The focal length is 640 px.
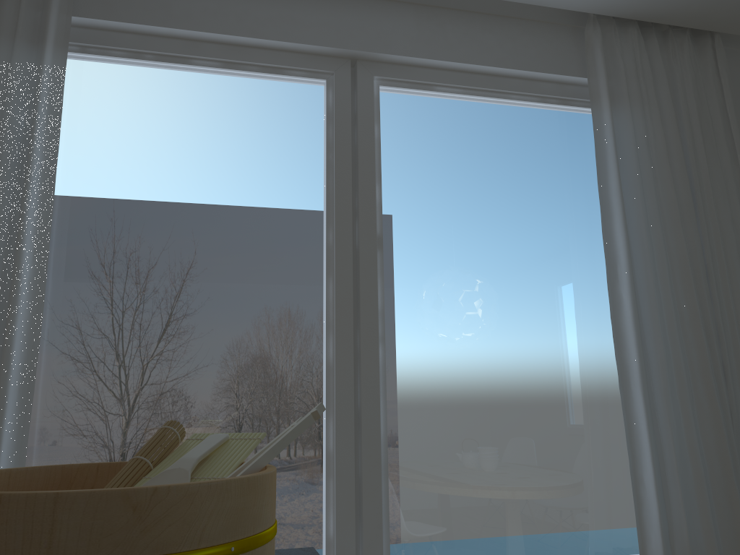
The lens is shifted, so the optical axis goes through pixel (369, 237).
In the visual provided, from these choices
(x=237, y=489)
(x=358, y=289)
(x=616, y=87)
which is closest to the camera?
(x=237, y=489)

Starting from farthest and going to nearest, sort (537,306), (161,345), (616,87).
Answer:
(616,87), (537,306), (161,345)

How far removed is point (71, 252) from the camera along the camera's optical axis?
2.07 metres

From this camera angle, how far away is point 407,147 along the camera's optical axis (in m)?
2.46

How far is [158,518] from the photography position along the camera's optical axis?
565 millimetres

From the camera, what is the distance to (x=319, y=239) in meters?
2.28

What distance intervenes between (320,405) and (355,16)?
189 centimetres

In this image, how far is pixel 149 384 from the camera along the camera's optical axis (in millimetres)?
2022

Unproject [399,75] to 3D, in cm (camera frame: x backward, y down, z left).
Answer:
(-250, -63, -12)

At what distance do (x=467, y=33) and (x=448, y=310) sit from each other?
1109 millimetres

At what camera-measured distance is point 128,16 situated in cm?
223

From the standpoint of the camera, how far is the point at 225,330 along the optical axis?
6.95 feet

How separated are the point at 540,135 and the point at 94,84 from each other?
5.62 ft

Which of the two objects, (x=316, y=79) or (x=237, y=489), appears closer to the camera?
(x=237, y=489)

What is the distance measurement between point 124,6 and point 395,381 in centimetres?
161

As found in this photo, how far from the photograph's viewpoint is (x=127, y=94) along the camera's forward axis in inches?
88.5

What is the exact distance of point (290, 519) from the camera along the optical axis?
2.02 metres

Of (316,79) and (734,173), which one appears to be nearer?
(316,79)

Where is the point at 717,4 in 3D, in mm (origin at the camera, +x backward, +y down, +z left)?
(-2571, -934, -1399)

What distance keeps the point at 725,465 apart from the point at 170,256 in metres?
2.02

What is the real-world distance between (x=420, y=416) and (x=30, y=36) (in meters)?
1.81

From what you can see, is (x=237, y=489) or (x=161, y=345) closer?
(x=237, y=489)

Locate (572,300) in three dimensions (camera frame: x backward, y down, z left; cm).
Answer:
(-246, 25, -78)
